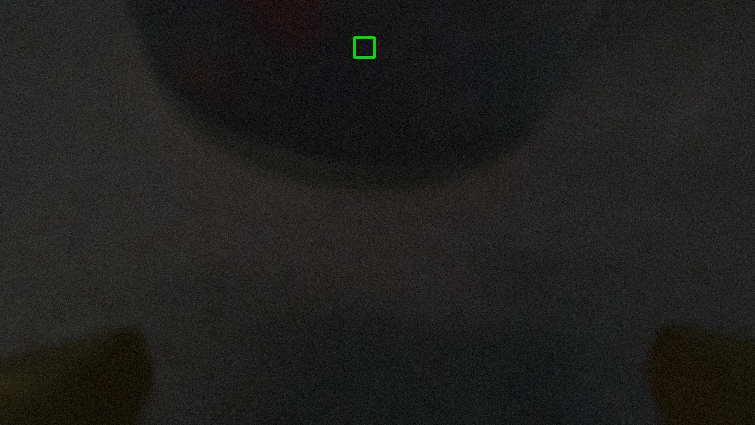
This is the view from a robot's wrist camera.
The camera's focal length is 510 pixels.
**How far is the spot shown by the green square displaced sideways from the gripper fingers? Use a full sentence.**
Taken left-right from the claw, the spot shown by the green square is located 0.4in to the left.

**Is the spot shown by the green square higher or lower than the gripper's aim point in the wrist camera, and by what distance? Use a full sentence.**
The gripper's vertical error to the spot shown by the green square, expressed in its own frame, is 1.5in up.

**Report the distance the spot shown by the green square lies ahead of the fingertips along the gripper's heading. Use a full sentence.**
For the fingertips to be even with the spot shown by the green square, the arm must advance 3.0in.

